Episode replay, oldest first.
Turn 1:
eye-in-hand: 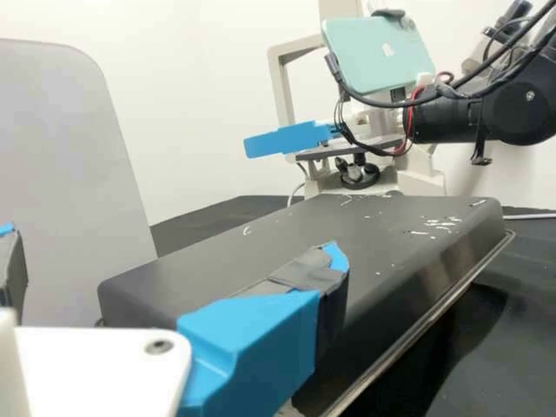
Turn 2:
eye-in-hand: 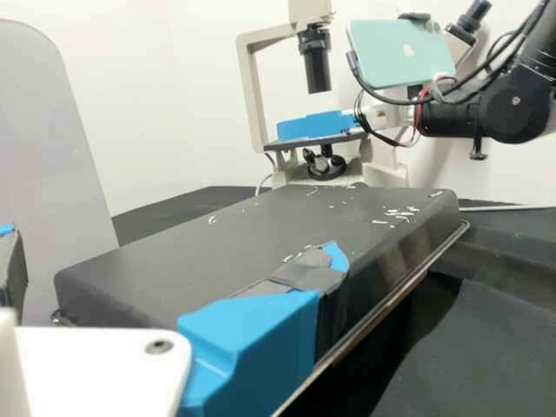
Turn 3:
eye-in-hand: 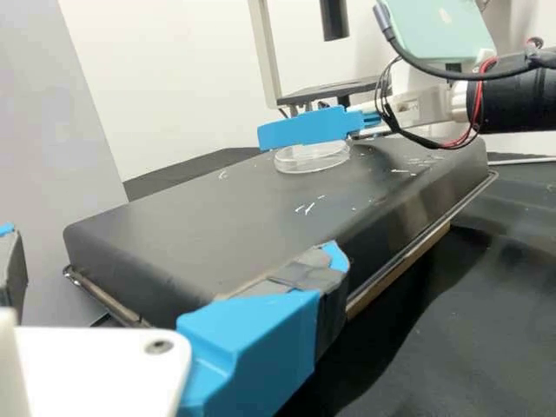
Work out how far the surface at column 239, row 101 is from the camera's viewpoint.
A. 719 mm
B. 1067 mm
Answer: B.
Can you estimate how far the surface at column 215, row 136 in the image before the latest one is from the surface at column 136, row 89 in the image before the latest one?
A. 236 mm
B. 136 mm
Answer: A.
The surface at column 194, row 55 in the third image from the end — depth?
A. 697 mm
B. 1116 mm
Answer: B.
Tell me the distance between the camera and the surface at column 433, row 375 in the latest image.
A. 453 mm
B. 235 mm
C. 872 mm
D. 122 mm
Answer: B.
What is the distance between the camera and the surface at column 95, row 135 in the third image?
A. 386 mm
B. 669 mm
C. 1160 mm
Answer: A.
